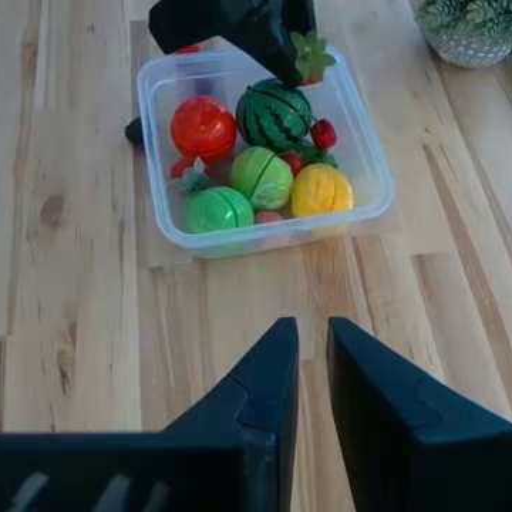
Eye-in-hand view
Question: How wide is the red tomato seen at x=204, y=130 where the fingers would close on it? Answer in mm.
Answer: 56

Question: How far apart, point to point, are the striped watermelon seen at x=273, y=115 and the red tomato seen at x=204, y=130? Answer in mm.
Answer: 66

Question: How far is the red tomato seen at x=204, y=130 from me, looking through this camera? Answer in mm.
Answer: 405

